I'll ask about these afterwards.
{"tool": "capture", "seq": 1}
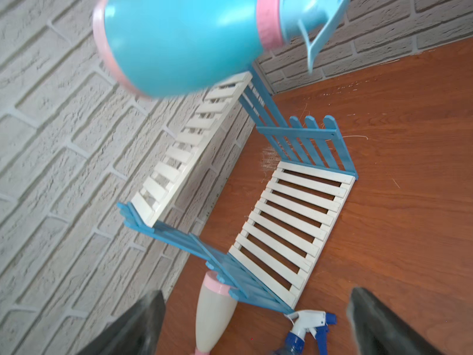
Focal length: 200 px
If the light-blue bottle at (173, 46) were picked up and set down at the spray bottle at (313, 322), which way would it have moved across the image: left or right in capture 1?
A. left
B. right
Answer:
B. right
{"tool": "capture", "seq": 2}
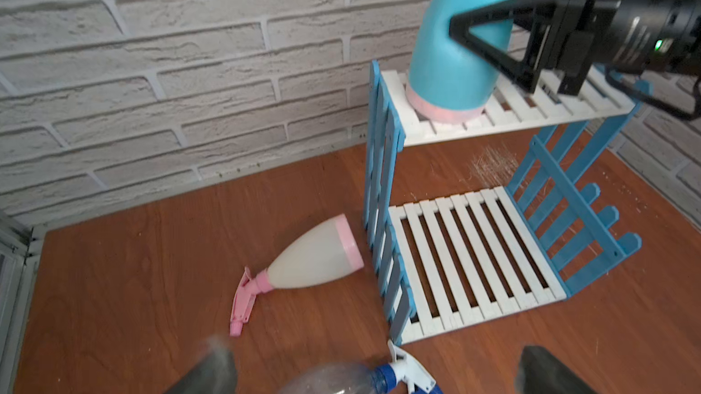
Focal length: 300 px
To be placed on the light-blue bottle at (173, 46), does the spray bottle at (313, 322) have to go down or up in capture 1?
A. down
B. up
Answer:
B. up
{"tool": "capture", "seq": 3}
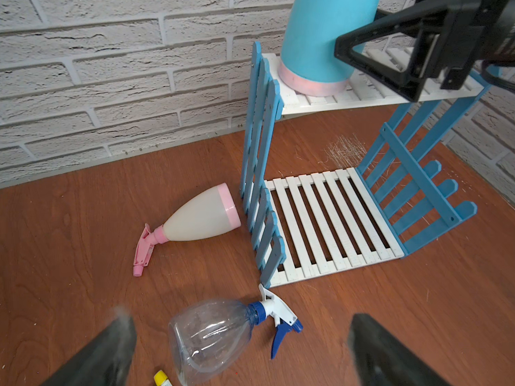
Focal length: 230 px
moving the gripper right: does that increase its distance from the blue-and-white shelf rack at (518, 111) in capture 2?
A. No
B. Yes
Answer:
A. No
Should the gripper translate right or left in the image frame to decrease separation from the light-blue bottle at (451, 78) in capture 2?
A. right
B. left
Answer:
A. right
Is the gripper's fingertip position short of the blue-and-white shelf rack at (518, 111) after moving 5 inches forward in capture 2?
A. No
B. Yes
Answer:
B. Yes
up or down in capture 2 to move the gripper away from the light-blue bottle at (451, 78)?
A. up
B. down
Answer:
B. down
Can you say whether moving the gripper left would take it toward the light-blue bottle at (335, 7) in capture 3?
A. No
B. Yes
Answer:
A. No
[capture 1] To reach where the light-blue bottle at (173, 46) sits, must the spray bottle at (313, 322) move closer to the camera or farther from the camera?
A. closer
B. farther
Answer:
A. closer
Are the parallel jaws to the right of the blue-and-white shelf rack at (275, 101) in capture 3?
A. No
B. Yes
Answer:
A. No
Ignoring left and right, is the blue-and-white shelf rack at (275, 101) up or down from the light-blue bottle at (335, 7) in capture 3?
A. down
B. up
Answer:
A. down
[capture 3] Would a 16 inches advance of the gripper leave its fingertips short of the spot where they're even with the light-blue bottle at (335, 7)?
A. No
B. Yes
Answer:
A. No
